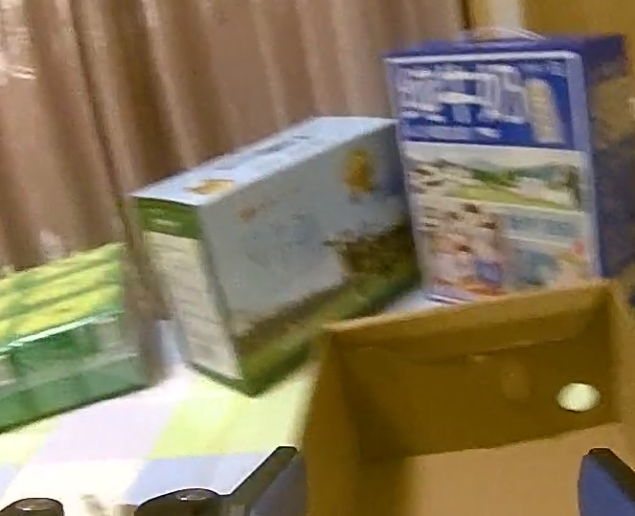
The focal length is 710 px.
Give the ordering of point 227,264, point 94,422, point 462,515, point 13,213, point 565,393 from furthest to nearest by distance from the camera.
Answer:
point 13,213 > point 94,422 > point 227,264 > point 565,393 > point 462,515

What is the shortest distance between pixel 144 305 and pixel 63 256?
1.036 meters

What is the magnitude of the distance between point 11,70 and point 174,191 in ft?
4.127

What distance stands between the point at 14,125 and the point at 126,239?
43.0cm

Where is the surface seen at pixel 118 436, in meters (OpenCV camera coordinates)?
(-0.203, 0.174, 0.686)

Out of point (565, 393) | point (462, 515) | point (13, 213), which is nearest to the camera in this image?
point (462, 515)

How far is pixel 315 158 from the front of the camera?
71.4 cm

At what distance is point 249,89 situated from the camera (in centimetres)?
161.6

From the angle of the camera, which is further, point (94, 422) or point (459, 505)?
point (94, 422)

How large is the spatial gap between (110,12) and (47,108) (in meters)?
0.318

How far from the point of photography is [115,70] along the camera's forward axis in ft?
5.144

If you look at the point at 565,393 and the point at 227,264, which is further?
the point at 227,264

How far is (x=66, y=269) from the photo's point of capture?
0.888m

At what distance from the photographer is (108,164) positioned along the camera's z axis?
170.6 cm

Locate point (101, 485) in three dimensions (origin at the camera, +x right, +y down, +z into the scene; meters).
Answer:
(-0.204, 0.203, 0.615)

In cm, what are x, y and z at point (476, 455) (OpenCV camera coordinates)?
(12.2, 15.4, 53.5)

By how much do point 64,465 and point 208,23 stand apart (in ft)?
3.990

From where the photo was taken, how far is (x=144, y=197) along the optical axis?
695 mm

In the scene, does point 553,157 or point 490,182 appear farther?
point 490,182

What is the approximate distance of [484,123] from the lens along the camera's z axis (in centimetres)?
65.1

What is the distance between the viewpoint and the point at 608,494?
0.335 feet

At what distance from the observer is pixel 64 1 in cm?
156.1

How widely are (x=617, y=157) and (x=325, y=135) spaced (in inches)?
12.21
